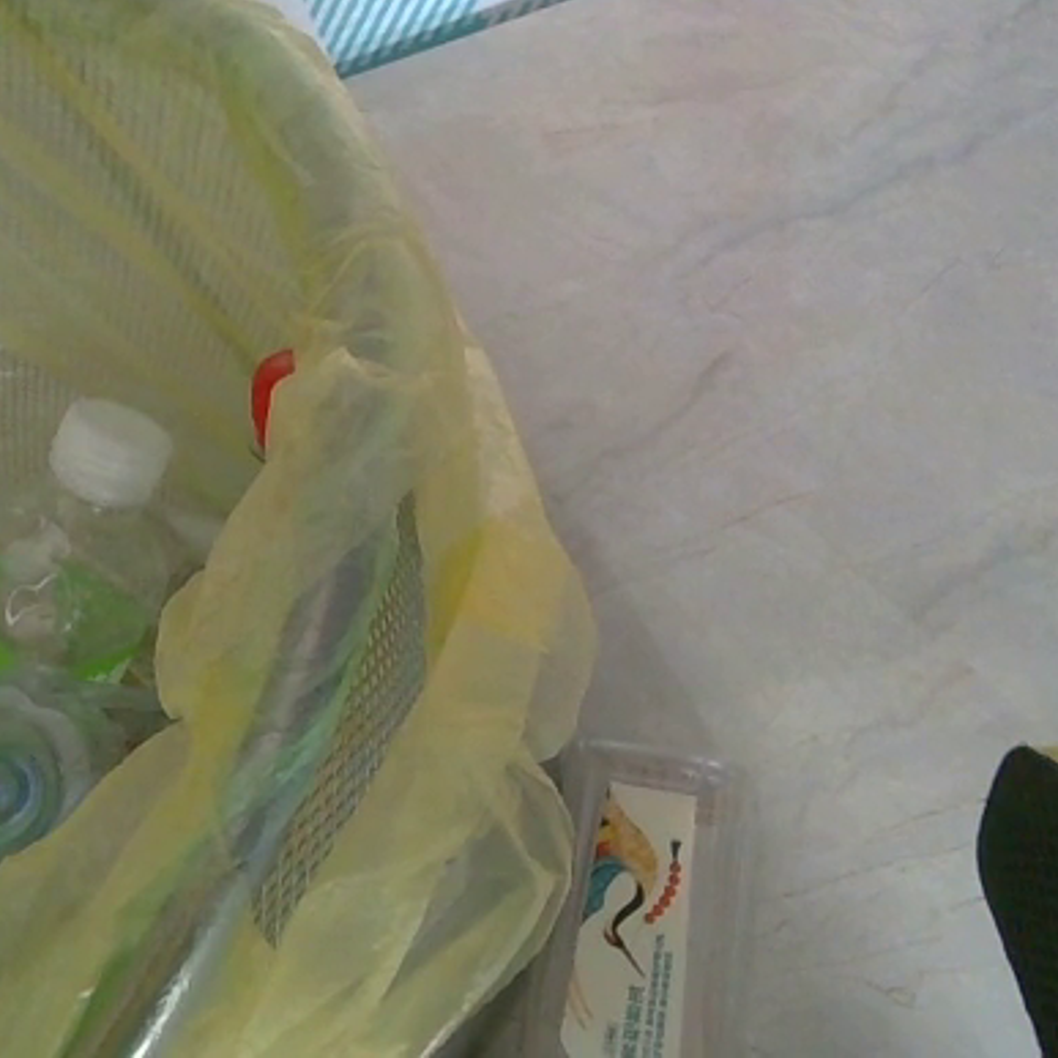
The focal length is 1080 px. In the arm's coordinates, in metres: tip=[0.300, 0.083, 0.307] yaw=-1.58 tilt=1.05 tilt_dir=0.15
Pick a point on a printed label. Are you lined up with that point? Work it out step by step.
Printed label: at (630, 955)
Going straight down, the gripper lands at: (569, 906)
Error right in the image ≈ -0.014 m (as if seen from straight overhead; perspective puts the point's pixel right of the landing spot)
Error up in the image ≈ 0.012 m (as if seen from straight overhead; perspective puts the point's pixel below the landing spot)
Image right, in the arm's axes = (cos(yaw), sin(yaw)) = (cos(-1.58), sin(-1.58)) = (-0.009, -1.000)
Image up, in the arm's axes = (-sin(yaw), cos(yaw)) = (1.000, -0.009)
Move = error right × image right + error up × image up = -0.014 × (-0.009, -1.000) + 0.012 × (1.000, -0.009) = (0.012, 0.014) m
Goal = tip + move = (0.300, 0.083) + (0.012, 0.014) = (0.312, 0.097) m
Length of the move = √(0.012² + 0.014²) = 0.018 m
Lined up (within 0.02 m)? 0.018 < 0.02, so yes
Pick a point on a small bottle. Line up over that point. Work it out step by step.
Small bottle: at (53, 578)
Going straight down, the gripper lands at: (569, 906)
Error right in the image ≈ -0.166 m
Error up in the image ≈ 0.111 m
Image right, in the arm's axes = (cos(yaw), sin(yaw)) = (cos(-1.58), sin(-1.58)) = (-0.009, -1.000)
Image up, in the arm's axes = (-sin(yaw), cos(yaw)) = (1.000, -0.009)
Move = error right × image right + error up × image up = -0.166 × (-0.009, -1.000) + 0.111 × (1.000, -0.009) = (0.112, 0.165) m
Goal = tip + move = (0.300, 0.083) + (0.112, 0.165) = (0.412, 0.248) m
Length of the move = √(0.112² + 0.165²) = 0.199 m
Already lined up (within 0.02 m)? 0.199 ≥ 0.02, so no
